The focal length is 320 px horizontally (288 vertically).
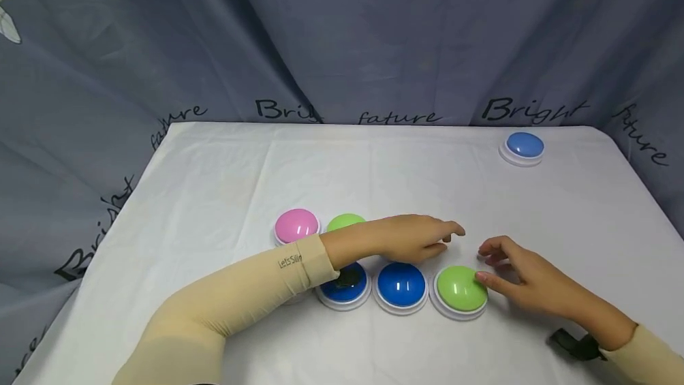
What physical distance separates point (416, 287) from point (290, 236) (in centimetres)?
22.5

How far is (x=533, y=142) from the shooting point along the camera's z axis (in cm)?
66.4

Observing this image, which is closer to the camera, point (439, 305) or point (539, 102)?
point (439, 305)

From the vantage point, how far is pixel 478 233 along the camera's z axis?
55.7 cm

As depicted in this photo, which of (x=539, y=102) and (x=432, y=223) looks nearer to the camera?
(x=432, y=223)

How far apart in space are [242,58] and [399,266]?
1.687 feet

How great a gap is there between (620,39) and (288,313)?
0.800 meters

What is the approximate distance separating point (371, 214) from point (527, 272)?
0.262 metres

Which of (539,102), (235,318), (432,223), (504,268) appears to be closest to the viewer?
(235,318)

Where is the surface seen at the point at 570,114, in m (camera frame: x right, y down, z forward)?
(0.517, -0.195, 0.696)

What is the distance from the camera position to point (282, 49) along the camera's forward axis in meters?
0.575

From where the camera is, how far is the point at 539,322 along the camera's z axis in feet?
1.526

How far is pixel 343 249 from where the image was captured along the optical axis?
1.325 feet

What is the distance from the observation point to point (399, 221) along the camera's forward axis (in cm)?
45.8

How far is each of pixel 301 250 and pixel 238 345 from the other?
0.215 metres

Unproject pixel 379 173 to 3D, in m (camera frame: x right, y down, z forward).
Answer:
(0.076, -0.043, 0.647)

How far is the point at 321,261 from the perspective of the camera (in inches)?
15.52

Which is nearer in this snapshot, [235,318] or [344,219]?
[235,318]

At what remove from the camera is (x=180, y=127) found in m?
0.768

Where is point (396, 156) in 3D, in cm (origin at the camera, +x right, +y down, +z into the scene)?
(11.7, -8.4, 67.7)

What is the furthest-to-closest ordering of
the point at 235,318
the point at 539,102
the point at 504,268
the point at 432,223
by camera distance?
the point at 539,102 > the point at 504,268 > the point at 432,223 > the point at 235,318

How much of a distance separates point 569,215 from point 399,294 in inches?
13.98

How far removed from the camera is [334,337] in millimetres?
482
